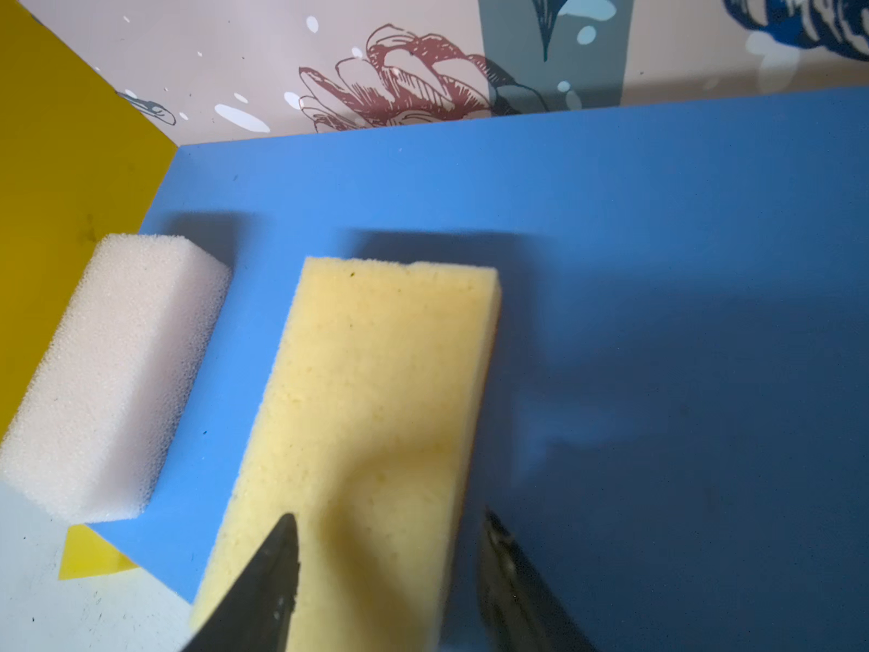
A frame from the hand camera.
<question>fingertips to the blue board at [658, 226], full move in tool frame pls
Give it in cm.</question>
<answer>right: 8.6; up: 6.1; forward: 5.2</answer>
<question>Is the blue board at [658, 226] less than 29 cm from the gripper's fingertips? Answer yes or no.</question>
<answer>Yes.</answer>
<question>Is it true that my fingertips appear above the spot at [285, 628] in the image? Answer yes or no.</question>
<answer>Yes.</answer>
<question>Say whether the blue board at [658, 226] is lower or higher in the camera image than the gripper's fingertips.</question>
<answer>Higher.</answer>
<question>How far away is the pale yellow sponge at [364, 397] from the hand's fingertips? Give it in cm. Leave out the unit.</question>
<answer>3.4</answer>
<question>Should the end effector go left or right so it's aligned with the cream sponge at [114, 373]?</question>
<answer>left</answer>
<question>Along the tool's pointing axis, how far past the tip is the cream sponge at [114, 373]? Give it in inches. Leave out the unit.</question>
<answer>2.6</answer>
